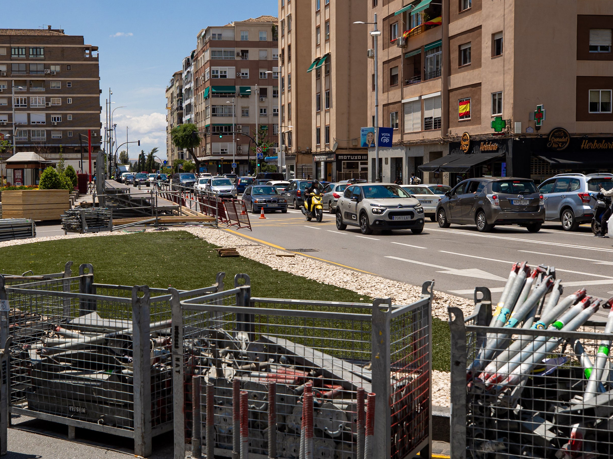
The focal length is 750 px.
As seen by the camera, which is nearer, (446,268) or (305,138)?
(446,268)

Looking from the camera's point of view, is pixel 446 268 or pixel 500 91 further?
pixel 500 91

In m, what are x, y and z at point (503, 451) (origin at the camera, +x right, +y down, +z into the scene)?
(1.08, 1.22, 4.28)

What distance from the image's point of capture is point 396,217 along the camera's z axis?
2480cm

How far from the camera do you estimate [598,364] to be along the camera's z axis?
14.1ft

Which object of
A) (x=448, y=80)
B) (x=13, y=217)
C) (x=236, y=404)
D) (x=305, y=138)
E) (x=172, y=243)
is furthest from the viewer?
(x=305, y=138)

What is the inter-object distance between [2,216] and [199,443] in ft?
94.7

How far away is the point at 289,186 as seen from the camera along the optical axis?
47815 millimetres

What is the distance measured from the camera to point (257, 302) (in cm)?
894

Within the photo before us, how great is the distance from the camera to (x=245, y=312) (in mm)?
6002

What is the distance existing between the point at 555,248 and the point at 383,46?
3827cm

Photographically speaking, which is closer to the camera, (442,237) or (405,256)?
(405,256)

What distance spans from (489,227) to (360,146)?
39.7 m

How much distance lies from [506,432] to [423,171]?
46.2 meters

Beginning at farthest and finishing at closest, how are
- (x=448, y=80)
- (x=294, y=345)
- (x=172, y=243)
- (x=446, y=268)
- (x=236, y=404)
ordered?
(x=448, y=80), (x=172, y=243), (x=446, y=268), (x=294, y=345), (x=236, y=404)

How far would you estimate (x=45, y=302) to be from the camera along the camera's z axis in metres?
6.62

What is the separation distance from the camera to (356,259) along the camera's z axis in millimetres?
17683

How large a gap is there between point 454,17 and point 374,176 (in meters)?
10.5

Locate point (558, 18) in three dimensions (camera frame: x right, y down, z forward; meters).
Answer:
(12.55, -10.59, 39.09)

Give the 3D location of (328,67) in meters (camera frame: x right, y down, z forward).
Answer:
(1.96, -14.47, 67.71)

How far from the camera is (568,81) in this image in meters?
39.6

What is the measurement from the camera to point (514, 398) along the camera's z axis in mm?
4221

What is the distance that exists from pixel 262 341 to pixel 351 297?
20.0ft
